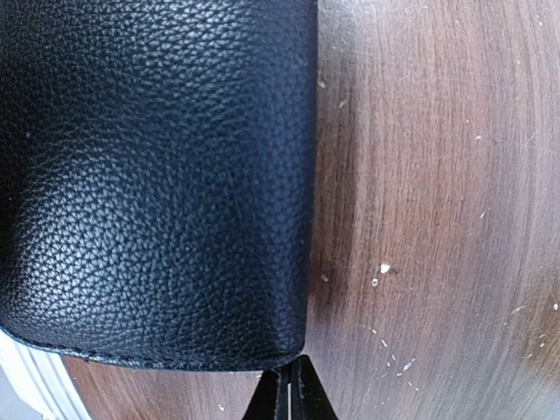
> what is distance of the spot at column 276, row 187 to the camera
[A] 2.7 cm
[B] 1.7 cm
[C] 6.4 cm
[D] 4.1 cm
C
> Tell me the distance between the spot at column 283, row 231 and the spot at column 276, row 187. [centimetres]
1.0 cm
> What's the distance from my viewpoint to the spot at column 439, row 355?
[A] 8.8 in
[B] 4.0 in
B
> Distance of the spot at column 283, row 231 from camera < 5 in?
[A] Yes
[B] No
A
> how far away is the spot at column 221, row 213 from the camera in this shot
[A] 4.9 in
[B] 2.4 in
B
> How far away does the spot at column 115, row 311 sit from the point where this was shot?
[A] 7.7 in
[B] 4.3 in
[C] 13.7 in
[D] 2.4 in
D
